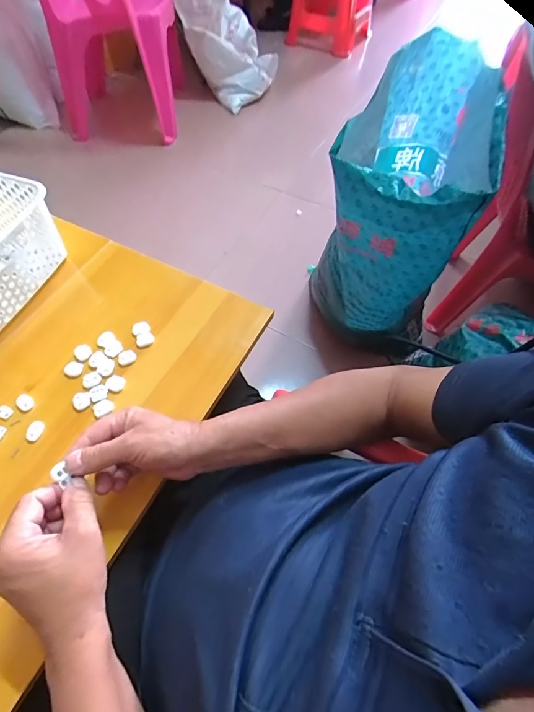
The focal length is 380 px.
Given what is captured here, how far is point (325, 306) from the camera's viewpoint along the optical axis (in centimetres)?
99.4

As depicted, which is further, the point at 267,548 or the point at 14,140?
the point at 14,140

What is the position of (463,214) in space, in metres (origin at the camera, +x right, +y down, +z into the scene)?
(0.296, -0.214, 0.581)

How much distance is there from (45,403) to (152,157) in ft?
4.554

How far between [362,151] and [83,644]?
78.4 centimetres

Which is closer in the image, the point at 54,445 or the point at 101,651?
the point at 101,651

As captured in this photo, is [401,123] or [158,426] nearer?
[158,426]

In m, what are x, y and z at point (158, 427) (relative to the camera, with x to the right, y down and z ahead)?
(-0.103, 0.068, 0.358)

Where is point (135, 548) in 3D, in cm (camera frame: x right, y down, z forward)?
(-14.5, 21.2, 41.5)

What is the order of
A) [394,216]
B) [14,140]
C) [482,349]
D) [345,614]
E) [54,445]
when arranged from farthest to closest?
1. [14,140]
2. [482,349]
3. [394,216]
4. [54,445]
5. [345,614]

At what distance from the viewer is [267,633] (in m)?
0.250

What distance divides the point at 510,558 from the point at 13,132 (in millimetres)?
2181

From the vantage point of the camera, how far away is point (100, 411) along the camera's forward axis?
0.456 metres

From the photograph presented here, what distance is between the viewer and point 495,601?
0.587 feet

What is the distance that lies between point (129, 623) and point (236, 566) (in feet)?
0.615

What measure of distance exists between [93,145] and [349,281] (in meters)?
1.444

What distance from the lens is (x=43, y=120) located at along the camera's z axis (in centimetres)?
165.8

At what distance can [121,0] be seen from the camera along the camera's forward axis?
4.016 feet

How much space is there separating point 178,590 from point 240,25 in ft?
6.860

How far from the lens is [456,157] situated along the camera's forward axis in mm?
770

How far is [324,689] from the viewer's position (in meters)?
0.201

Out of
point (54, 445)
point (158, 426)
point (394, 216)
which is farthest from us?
point (394, 216)

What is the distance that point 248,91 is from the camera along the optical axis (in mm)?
1720
